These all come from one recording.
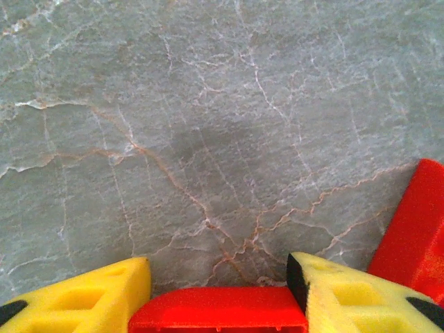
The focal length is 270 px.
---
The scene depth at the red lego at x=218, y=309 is 0.07 m.
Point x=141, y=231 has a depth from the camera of 0.09 m.
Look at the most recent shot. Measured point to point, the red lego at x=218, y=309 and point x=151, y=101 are 0.07 m apart.
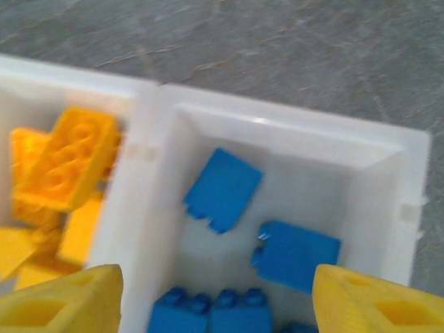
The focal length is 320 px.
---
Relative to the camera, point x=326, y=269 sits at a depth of 0.09 m.
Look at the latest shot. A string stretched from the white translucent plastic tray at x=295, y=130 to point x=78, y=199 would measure 0.12 m.
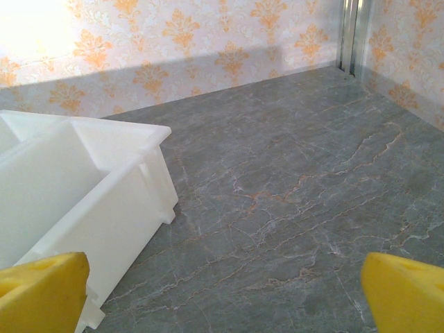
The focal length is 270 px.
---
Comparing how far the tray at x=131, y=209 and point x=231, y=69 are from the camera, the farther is point x=231, y=69.
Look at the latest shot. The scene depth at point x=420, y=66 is 0.35 m.
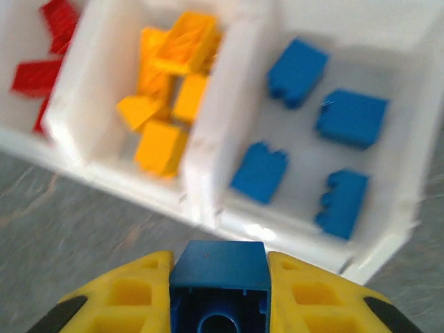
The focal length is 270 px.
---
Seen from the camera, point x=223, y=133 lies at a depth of 0.17 m.
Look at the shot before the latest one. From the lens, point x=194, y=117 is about 0.39 m away.
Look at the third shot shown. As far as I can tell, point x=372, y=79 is 0.46 m from the camera.
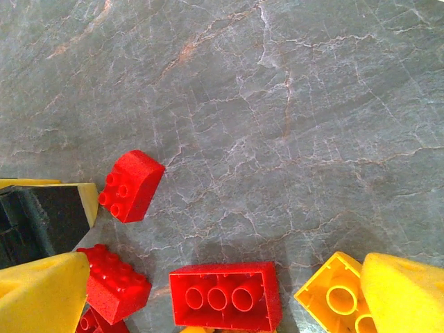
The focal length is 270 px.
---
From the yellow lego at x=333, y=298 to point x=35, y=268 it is 0.12 m.
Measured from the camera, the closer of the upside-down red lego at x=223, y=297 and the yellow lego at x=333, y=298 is the yellow lego.
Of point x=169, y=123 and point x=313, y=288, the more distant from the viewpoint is point x=169, y=123.
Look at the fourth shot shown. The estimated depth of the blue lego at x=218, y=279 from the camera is 0.08 m.
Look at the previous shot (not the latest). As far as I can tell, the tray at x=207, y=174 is 0.17 m from the camera.
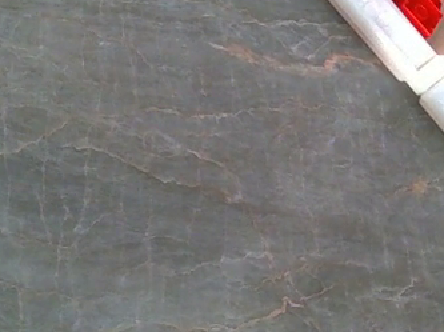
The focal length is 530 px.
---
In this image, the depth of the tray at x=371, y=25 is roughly 0.37 m.
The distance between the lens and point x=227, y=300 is 0.28 m.
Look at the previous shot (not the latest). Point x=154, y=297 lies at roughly 0.20 m from the camera.
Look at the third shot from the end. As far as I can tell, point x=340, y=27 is 0.19 m from the camera.
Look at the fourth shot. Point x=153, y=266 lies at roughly 0.08 m from the camera.
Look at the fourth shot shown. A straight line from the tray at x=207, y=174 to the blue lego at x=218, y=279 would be 0.10 m long.
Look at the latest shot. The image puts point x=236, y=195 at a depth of 0.31 m.
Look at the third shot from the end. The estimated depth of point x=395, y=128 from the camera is 0.18 m.
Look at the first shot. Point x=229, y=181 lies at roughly 0.09 m from the camera.
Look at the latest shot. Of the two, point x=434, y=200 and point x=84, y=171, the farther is point x=434, y=200.
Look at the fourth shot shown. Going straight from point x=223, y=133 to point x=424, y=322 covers 0.20 m.
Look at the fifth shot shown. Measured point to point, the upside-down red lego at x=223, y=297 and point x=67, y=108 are 0.23 m apart.
